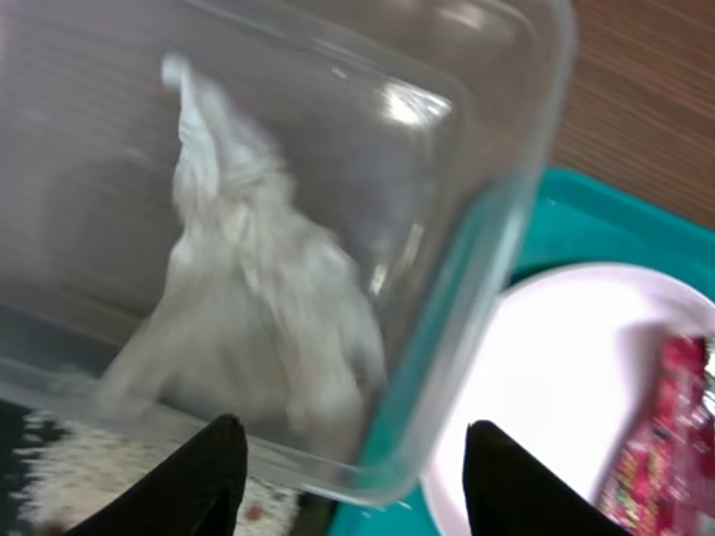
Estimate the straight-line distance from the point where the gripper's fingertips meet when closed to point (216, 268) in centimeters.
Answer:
14.5

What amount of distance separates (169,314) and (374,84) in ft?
0.50

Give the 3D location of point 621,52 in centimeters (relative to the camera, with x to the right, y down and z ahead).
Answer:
(14.5, -11.8, 26.4)

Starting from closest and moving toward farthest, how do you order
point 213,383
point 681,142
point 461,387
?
point 213,383 < point 461,387 < point 681,142

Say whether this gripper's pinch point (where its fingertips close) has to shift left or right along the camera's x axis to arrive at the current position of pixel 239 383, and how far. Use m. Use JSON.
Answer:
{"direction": "left", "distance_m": 0.053}

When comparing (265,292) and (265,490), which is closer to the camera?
(265,292)

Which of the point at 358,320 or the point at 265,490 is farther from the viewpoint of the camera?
the point at 265,490

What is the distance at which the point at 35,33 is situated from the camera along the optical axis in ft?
0.80

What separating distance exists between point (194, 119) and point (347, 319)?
124 mm

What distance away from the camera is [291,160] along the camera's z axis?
253 millimetres

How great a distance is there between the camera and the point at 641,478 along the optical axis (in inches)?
10.09

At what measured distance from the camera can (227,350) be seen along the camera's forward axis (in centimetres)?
21.8

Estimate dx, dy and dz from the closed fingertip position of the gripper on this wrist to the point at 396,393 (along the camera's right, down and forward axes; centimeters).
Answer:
(2.2, 3.1, 15.7)

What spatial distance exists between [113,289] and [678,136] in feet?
1.04

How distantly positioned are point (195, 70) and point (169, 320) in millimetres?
129

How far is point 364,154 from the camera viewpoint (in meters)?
0.25

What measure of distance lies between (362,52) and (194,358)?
0.556 feet

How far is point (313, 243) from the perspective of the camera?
0.23 metres

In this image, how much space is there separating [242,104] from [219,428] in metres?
0.20

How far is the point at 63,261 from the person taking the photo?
250 mm

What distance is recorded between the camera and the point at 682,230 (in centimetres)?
25.3

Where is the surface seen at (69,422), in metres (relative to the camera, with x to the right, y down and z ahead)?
(-0.153, 0.082, 0.254)

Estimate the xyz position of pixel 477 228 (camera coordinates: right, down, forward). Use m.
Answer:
(0.062, -0.021, 0.252)

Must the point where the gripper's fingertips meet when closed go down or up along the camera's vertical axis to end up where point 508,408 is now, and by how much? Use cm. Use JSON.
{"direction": "down", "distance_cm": 4.3}

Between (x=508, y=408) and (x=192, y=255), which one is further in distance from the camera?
(x=508, y=408)

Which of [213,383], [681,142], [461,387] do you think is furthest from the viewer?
[681,142]

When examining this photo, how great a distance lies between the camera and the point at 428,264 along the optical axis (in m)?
0.26
